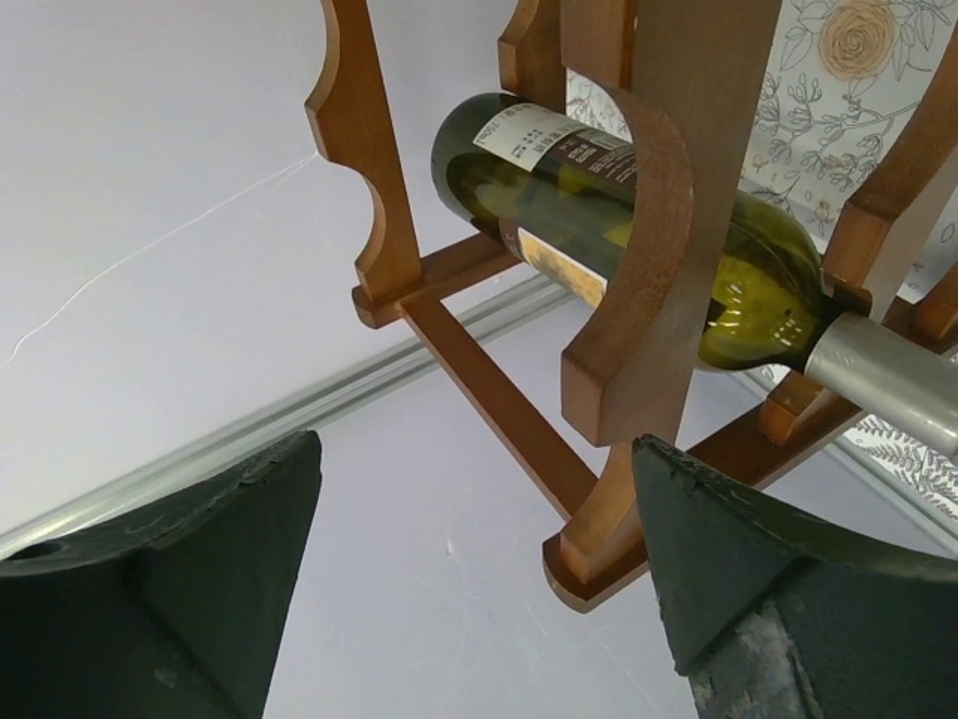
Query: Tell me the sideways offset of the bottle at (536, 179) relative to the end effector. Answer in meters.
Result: Right: 0.027 m.
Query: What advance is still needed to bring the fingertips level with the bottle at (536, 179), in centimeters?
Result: Approx. 16.8 cm.
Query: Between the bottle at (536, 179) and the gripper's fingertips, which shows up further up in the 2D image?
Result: The bottle at (536, 179).
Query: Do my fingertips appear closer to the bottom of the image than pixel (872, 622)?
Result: No.
